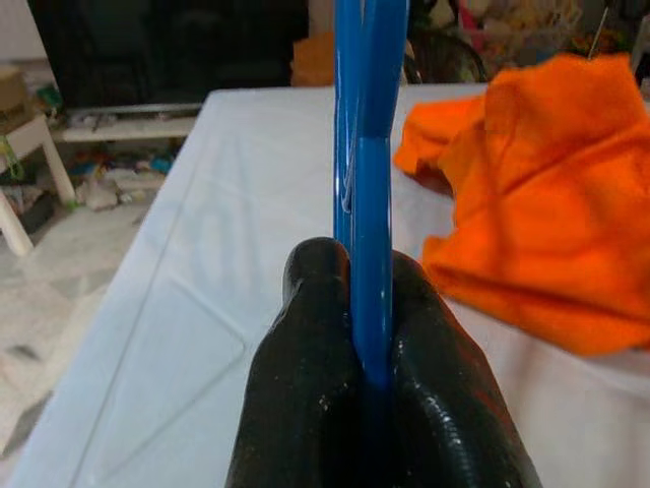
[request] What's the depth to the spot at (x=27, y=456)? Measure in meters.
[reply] Roughly 0.178m
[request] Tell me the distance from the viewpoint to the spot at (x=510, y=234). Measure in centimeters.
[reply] Roughly 23.4cm
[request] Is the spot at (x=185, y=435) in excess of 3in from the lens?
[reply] Yes
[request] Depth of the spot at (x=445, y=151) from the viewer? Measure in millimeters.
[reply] Roughly 321mm
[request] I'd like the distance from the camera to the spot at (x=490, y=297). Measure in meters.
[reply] Roughly 0.234m
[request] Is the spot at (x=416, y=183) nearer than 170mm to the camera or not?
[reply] No
